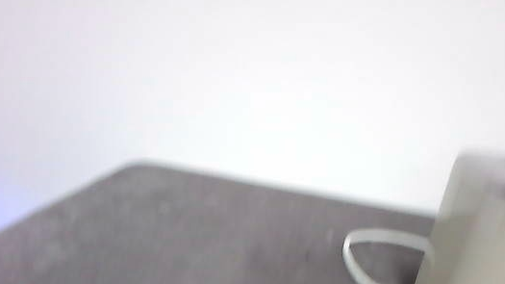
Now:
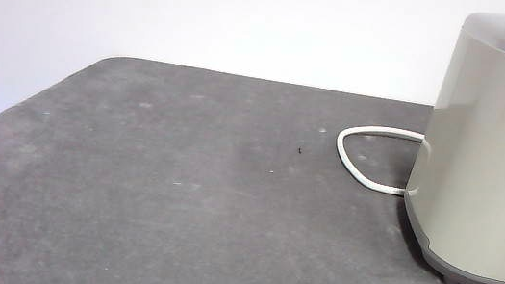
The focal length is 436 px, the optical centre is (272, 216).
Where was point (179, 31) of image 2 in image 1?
[199, 142]
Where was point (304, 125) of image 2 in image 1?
[312, 230]
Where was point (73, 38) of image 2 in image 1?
[103, 146]
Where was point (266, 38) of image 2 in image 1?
[278, 150]
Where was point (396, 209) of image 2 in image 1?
out of view
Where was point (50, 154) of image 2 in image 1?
[74, 254]
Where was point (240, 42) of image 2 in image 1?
[254, 153]
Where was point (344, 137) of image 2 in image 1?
[351, 244]
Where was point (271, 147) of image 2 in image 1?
[281, 251]
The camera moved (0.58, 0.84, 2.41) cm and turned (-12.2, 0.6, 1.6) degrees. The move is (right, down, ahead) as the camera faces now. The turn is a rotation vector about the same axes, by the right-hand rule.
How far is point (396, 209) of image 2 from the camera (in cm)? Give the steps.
Same point in image 1: out of view, so can't triangulate
Depth by eye ≈ 43.1 cm
